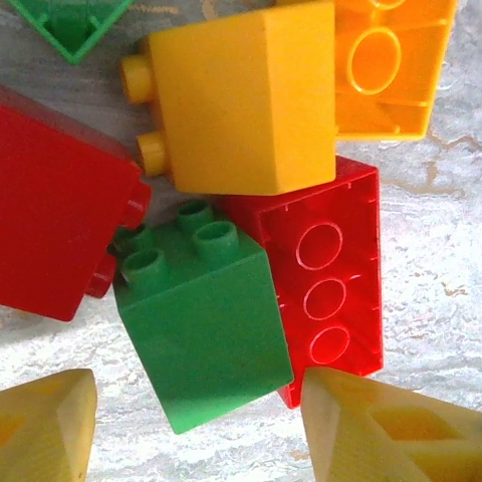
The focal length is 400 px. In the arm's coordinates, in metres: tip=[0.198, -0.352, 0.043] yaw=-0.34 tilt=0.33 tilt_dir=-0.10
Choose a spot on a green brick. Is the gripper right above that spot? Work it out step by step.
Green brick: at (202, 321)
Spot straight below the gripper: (197, 389)
Offset right in the image ≈ 0.000 m
Offset up in the image ≈ 0.021 m
Image right, in the arm's axes = (cos(yaw), sin(yaw)) = (cos(-0.34), sin(-0.34)) = (0.943, -0.333)
Image up, in the arm's axes = (-sin(yaw), cos(yaw)) = (0.333, 0.943)
Move = offset right × image right + offset up × image up = 0.000 × (0.943, -0.333) + 0.021 × (0.333, 0.943) = (0.007, 0.020) m
New position = tip + move = (0.198, -0.352) + (0.007, 0.020) = (0.205, -0.332) m
Length of the move = √(0.007² + 0.020²) = 0.021 m
Lined up (within 0.02 m)? 0.021 ≥ 0.02, so no
